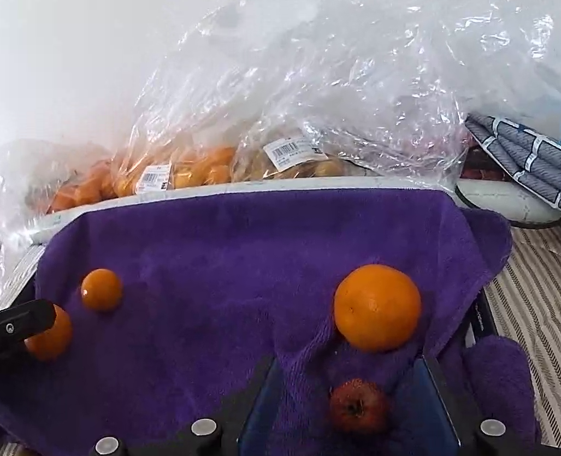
depth of the surface at [323, 8] - 29 cm.
depth of the surface at [479, 149] - 26 cm.
depth of the surface at [126, 119] - 42 cm.
depth of the surface at [157, 306] - 21 cm.
